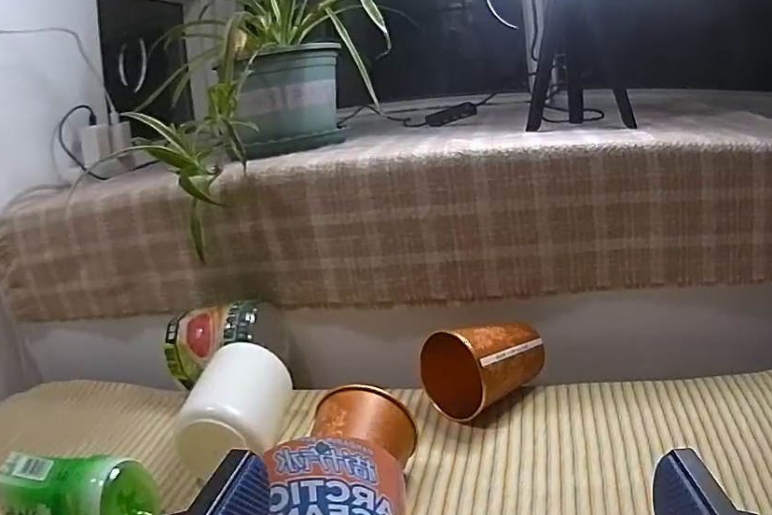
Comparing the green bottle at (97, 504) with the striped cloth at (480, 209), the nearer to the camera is the green bottle.
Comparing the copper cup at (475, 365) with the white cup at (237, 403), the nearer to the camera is the white cup.
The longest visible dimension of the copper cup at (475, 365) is 96 millimeters.
